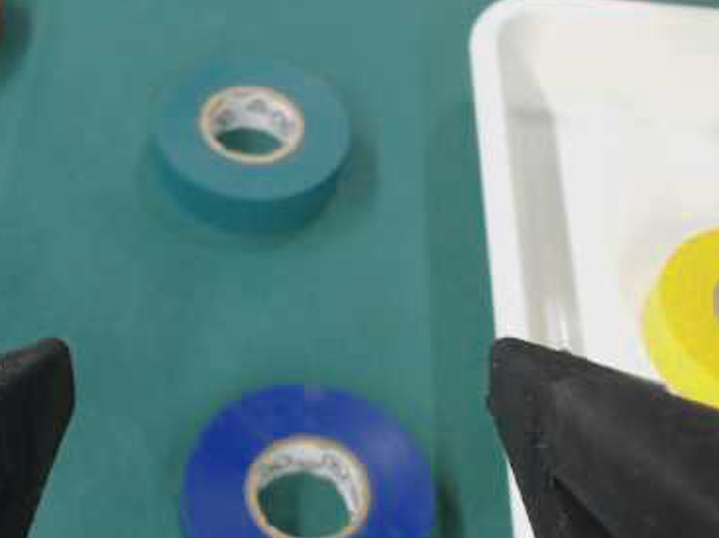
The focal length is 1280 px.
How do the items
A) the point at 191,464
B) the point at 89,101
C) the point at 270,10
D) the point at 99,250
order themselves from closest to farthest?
the point at 191,464 < the point at 99,250 < the point at 89,101 < the point at 270,10

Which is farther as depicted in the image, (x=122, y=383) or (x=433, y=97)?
(x=433, y=97)

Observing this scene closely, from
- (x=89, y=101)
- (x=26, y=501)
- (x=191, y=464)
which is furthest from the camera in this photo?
(x=89, y=101)

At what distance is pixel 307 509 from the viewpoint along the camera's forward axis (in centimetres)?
37.9

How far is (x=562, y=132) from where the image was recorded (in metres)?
0.491

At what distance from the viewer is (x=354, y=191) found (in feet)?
1.502

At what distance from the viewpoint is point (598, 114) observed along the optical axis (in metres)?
0.497

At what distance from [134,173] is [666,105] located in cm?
20.6

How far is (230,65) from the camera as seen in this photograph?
1.525 feet

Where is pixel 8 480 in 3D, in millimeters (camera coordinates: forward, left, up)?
(132, 37, -22)

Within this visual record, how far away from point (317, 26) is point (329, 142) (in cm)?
7.8

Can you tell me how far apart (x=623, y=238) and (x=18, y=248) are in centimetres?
21.3

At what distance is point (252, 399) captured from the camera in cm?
38.1

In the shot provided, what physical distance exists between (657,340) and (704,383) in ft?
0.072

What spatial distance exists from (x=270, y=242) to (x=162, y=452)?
90 mm

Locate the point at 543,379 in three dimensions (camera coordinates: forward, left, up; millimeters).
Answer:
(133, -19, -12)

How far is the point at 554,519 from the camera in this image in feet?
0.435

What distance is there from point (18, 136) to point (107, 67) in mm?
47

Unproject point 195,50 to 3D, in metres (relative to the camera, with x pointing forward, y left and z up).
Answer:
(0.488, 0.063, 0.084)

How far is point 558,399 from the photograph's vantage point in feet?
0.416

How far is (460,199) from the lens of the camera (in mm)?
464

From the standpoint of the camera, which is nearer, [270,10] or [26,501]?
[26,501]

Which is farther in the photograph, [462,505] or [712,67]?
[712,67]
